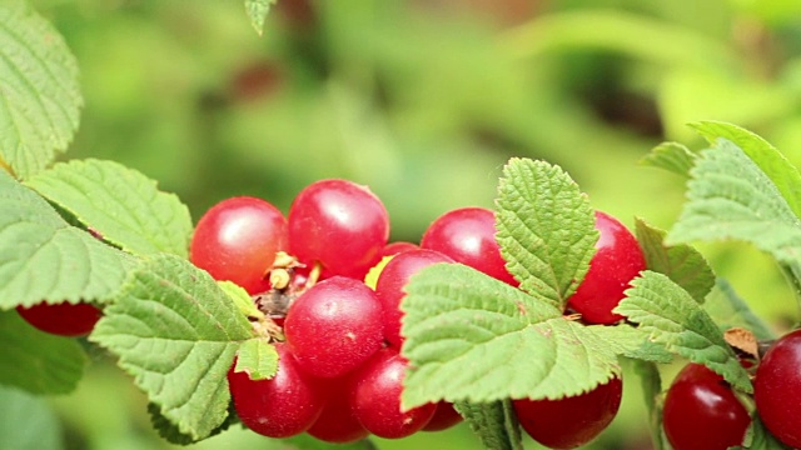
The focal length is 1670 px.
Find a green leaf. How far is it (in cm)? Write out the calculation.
Position in the image: (493, 341)
Endpoints: (403, 321), (618, 369)
Size in the image = sqrt((618 - 403)^2 + (369 - 321)^2) = 220 px
True size: about 2.4 cm
Distance from the camera = focal length * true size / size in the image = 1670 * 2.4 / 220 = 18.2 cm
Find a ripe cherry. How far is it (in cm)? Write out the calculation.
Position in the image: (608, 271)
Endpoints: (592, 323), (622, 224)
Size in the image = sqrt((622 - 592)^2 + (323 - 224)^2) = 103 px
True size: about 1.3 cm
Distance from the camera = focal length * true size / size in the image = 1670 * 1.3 / 103 = 21.1 cm
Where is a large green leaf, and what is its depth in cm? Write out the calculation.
Position in the image: (177, 341)
Endpoints: (147, 259), (209, 434)
Size in the image = sqrt((209 - 147)^2 + (434 - 259)^2) = 186 px
True size: about 2.1 cm
Distance from the camera = focal length * true size / size in the image = 1670 * 2.1 / 186 = 18.9 cm
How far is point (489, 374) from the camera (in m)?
0.178
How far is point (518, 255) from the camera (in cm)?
19.8
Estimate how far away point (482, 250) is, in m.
0.209
